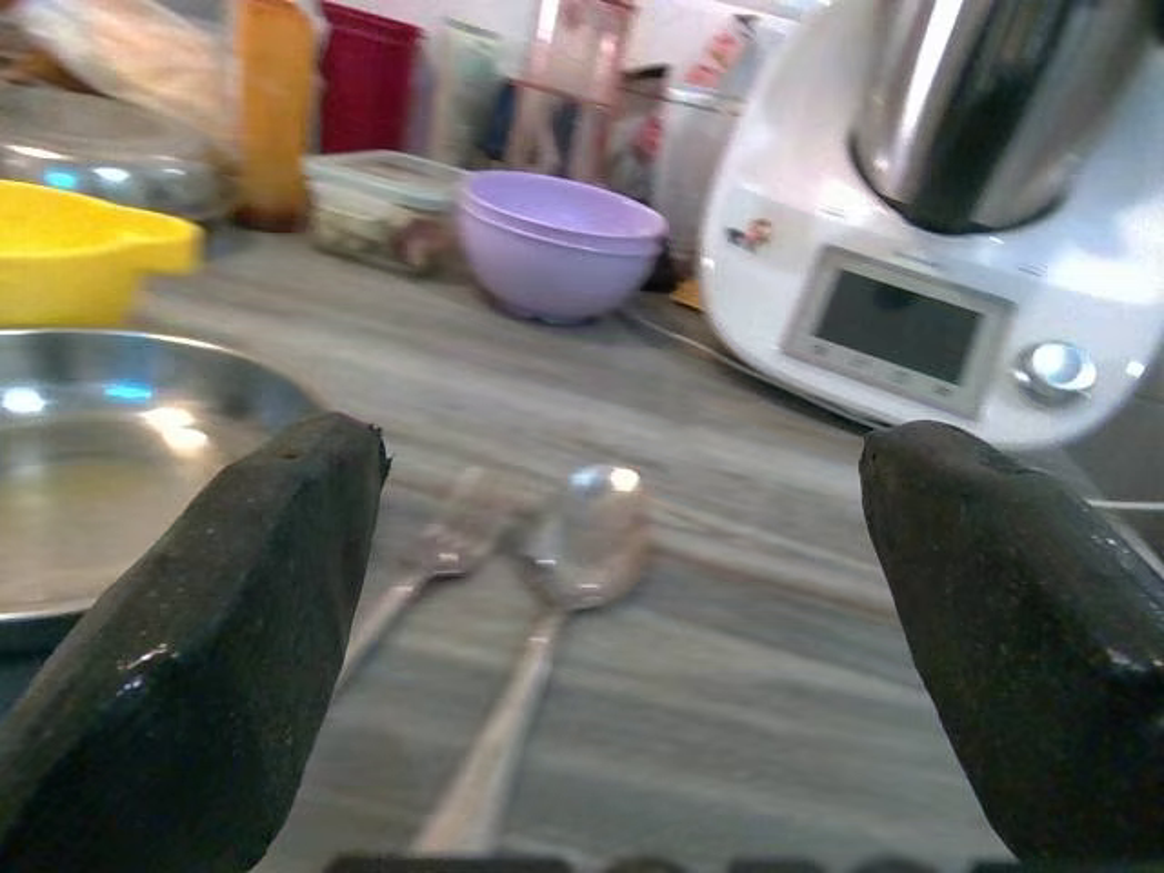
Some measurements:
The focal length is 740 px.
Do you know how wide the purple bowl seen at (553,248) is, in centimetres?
Approximately 13.0 cm

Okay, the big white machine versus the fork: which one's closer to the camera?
The fork

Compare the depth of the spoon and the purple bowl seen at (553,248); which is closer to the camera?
The spoon

